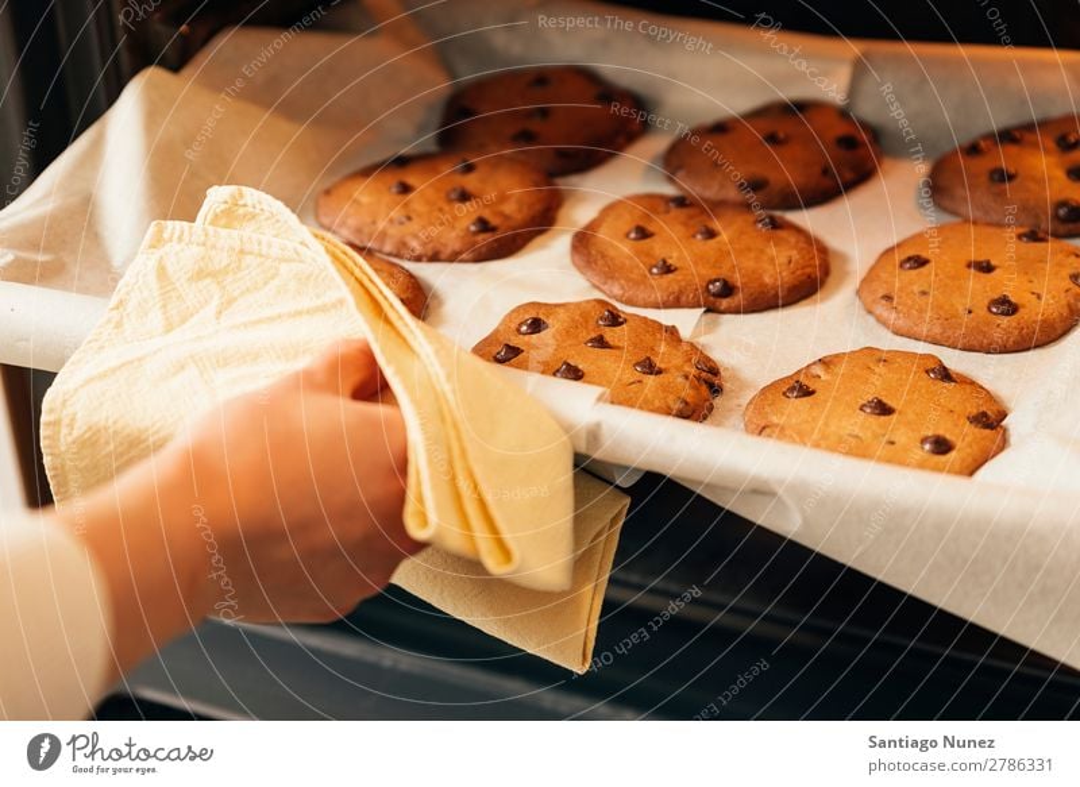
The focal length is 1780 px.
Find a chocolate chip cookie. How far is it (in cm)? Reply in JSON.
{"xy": [884, 412], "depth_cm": 61.1}
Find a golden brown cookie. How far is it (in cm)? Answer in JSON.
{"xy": [698, 254], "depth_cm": 70.5}
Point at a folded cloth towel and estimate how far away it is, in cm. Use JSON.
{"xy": [443, 397], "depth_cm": 52.8}
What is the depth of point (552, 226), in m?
0.74
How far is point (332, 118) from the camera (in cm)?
78.4
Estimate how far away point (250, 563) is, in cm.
55.9
